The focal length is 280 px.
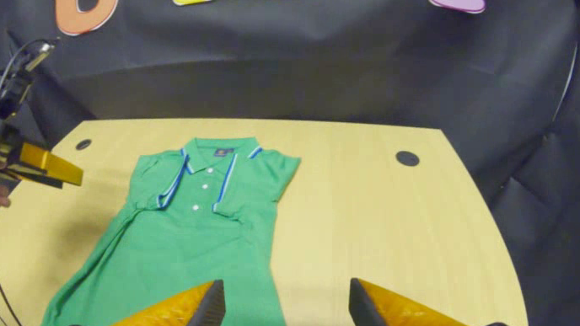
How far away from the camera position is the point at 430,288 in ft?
0.978

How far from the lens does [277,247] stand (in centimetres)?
37.5

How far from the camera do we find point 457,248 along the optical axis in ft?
1.142

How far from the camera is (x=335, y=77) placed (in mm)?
596

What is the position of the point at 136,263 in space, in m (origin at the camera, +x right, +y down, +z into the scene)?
(-0.229, 0.170, 0.330)

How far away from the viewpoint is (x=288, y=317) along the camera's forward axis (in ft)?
0.925

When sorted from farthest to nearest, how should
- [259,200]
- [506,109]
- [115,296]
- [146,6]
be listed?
[506,109] > [146,6] > [259,200] > [115,296]

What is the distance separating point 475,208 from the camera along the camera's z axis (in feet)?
1.359

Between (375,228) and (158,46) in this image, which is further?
(158,46)

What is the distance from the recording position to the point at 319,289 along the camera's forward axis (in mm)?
315

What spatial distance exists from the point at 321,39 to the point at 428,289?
1.862ft

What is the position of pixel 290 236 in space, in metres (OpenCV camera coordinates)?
(0.001, 0.125, 0.392)

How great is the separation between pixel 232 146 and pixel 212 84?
0.651ft

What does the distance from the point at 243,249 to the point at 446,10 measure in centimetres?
66.7

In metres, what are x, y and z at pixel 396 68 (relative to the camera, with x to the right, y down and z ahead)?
(0.248, -0.248, 0.558)

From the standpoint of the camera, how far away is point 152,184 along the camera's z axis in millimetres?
477

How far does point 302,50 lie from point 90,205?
0.588m

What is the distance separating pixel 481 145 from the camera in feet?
2.081

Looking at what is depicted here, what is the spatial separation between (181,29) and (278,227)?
549 mm

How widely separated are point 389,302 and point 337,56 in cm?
57.1

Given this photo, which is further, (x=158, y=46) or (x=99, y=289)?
(x=158, y=46)

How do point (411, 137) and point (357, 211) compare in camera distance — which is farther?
point (411, 137)

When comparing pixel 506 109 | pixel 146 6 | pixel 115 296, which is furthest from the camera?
pixel 506 109
